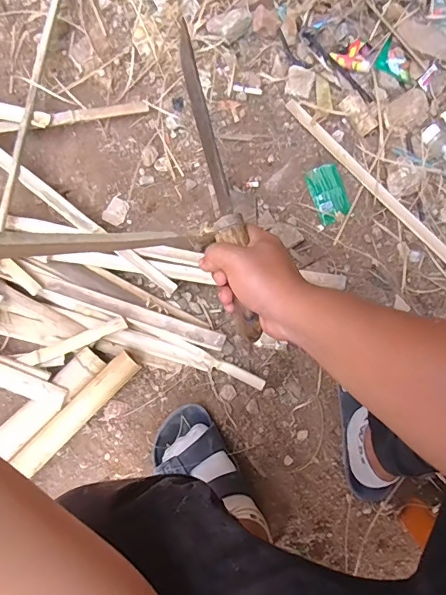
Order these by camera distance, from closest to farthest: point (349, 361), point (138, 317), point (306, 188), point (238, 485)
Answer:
point (349, 361), point (238, 485), point (138, 317), point (306, 188)

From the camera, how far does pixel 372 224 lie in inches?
30.23

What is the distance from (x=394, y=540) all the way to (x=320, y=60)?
2.654 feet

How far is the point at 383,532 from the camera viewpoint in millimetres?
663

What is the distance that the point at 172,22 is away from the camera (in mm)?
856

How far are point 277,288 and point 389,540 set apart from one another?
0.51 meters

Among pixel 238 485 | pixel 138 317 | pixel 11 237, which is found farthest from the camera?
pixel 138 317

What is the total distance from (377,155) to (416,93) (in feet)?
0.42

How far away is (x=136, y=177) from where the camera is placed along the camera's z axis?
809 mm

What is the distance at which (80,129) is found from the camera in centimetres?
83.3

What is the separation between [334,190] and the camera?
30.60 inches

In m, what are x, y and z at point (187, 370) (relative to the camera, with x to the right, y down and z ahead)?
(-0.054, 0.113, 0.698)

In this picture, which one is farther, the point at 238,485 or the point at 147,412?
the point at 147,412

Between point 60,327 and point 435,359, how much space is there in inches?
22.11

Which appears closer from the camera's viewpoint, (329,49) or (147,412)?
(147,412)

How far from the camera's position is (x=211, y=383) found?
2.259 ft

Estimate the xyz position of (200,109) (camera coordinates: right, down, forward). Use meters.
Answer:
(-0.022, -0.190, 0.472)

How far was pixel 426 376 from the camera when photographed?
1.003ft

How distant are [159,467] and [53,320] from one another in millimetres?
273

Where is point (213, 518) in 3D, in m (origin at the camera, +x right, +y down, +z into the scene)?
(-0.006, 0.156, 0.313)

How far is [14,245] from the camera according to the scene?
30.8 centimetres

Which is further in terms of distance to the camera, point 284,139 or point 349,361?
point 284,139

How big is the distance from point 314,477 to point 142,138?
64.1 cm
